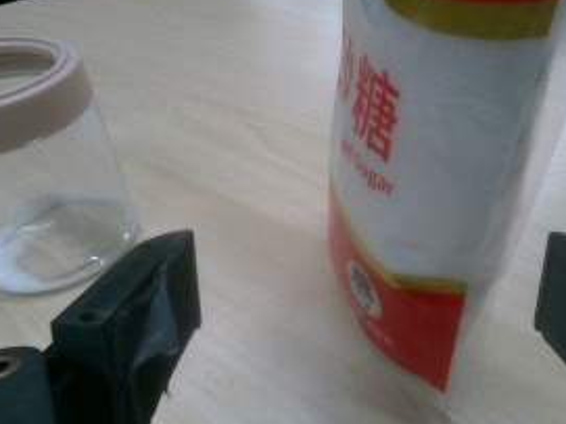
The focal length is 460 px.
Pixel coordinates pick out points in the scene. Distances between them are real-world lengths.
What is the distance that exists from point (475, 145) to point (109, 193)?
176mm

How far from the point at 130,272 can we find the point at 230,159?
0.221 metres

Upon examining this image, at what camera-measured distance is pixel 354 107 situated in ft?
0.419

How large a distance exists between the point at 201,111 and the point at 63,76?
16.8 cm

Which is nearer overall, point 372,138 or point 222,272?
point 372,138

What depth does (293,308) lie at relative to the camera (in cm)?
20.4

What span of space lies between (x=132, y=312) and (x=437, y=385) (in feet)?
0.412

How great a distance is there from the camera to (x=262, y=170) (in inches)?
11.26

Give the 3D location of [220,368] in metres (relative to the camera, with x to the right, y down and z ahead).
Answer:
(-0.025, 0.063, 0.185)

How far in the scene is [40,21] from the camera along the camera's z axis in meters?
0.532

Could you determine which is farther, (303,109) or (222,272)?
(303,109)

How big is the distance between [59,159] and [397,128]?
144mm

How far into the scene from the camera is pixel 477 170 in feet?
0.335

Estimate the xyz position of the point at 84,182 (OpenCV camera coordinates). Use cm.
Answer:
(-8.6, -1.3, 20.7)

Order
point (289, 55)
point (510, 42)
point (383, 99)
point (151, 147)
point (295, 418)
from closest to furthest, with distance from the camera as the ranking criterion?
point (510, 42) → point (383, 99) → point (295, 418) → point (151, 147) → point (289, 55)

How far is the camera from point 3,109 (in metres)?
0.168

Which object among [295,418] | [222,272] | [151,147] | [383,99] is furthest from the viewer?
[151,147]

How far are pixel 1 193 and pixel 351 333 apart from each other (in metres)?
0.150

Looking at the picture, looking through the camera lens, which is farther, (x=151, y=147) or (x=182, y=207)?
(x=151, y=147)

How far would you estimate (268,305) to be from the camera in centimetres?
20.6

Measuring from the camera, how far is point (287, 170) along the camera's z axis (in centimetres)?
28.4

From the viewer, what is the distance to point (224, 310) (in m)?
0.207

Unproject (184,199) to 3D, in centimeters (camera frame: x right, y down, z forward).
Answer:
(-5.6, -0.7, 27.1)
